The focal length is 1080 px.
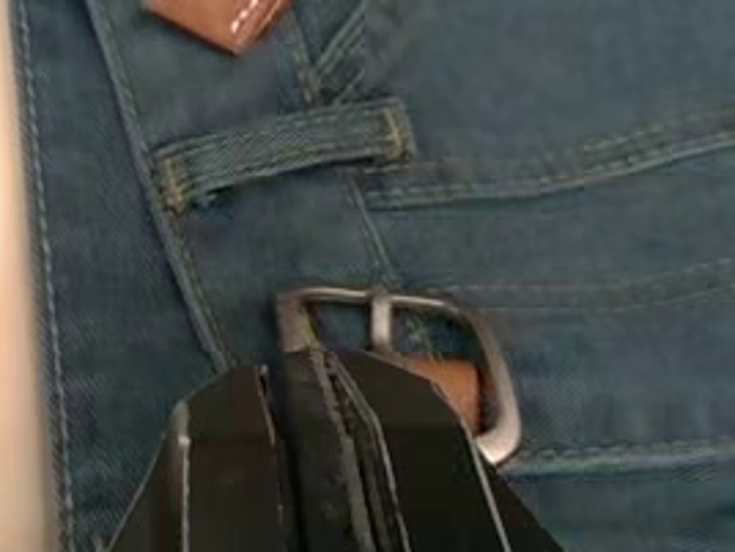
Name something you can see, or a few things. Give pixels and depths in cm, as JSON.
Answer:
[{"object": "buckle", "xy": [377, 311], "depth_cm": 16.2}]

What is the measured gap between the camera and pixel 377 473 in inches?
2.76

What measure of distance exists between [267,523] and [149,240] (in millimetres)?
116

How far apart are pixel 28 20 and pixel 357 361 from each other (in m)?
0.136

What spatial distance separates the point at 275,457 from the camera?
0.071 m

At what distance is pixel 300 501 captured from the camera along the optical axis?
6.8cm

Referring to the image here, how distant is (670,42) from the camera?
24.2 centimetres

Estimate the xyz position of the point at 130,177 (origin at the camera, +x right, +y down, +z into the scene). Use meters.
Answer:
(-0.040, -0.017, 0.180)

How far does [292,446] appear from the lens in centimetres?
7.3

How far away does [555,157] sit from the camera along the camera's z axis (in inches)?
8.29

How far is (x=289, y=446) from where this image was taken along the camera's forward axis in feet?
0.239

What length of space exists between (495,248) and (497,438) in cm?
4.2

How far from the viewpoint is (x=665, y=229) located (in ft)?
0.698

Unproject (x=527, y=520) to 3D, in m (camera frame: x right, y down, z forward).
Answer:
(0.010, 0.015, 0.070)

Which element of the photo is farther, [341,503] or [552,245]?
[552,245]
